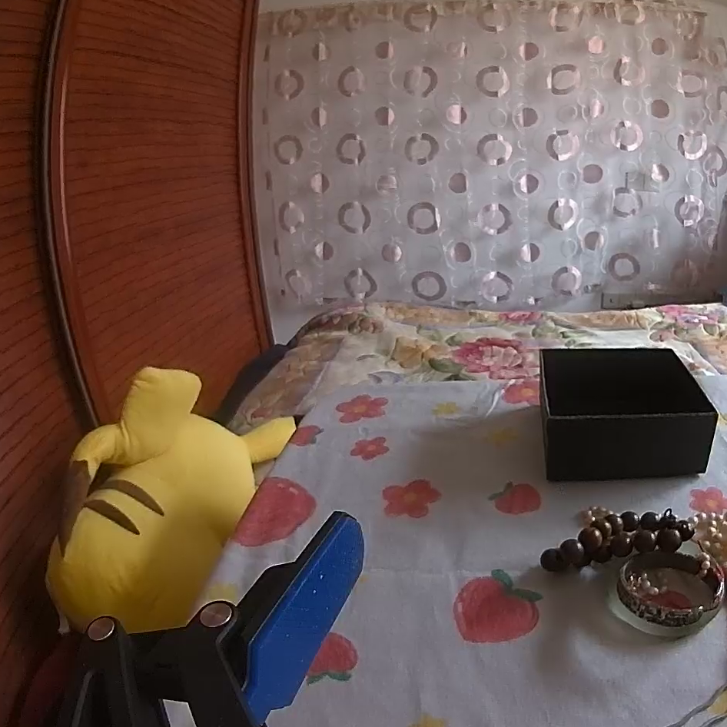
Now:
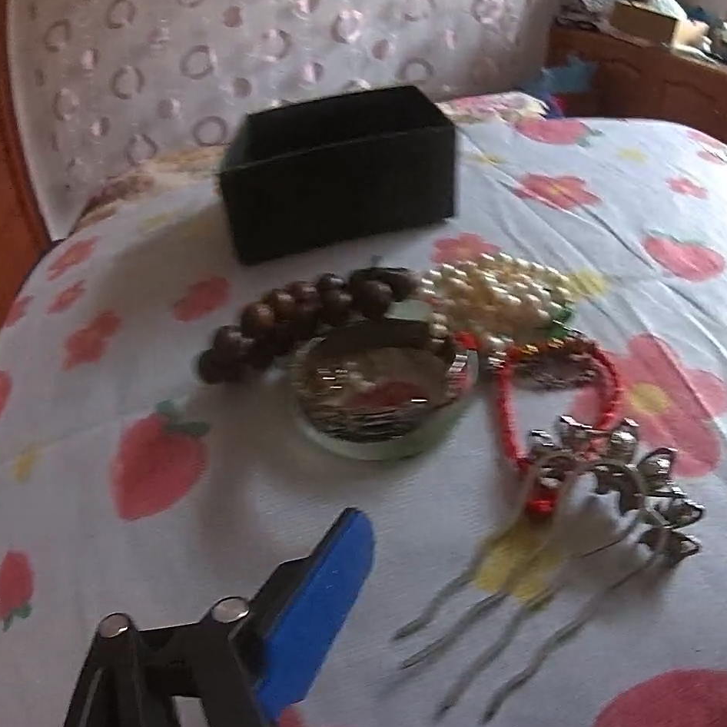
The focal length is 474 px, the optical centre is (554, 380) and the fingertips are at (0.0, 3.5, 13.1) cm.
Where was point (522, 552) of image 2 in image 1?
out of view
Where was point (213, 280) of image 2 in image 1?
[523, 485]
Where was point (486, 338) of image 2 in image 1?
out of view
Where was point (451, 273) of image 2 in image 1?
[708, 522]
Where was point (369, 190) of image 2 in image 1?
[651, 449]
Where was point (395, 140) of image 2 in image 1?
[675, 419]
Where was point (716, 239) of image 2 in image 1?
out of view
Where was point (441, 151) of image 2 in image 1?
[706, 431]
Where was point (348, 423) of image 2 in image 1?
[656, 614]
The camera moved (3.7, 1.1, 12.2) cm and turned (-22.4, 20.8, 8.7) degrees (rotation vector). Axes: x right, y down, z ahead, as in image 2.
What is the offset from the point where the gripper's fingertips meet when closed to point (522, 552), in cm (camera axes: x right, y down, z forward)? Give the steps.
Match in image 1: out of view, so can't triangulate
Depth by eye ≈ 13.3 cm
Right of the camera ≈ -0.9 cm
Down from the camera ≈ 5.1 cm
Offset = (right, down, depth) − fingertips = (-0.9, 5.1, 13.3) − (0.0, 3.5, 13.1) = (-0.9, 1.6, 0.2) cm
Between the fingers? maybe
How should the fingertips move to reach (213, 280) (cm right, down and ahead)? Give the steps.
Match in image 1: (523, 485)
Lens distortion: too large to triangulate
Depth by eye ≈ 20.2 cm
Right of the camera ≈ -18.3 cm
Down from the camera ≈ -5.4 cm
Offset = (right, down, depth) − fingertips = (-18.3, -5.4, 20.2) − (0.0, 3.5, 13.1) = (-18.3, -8.9, 7.1) cm
Between the fingers? no
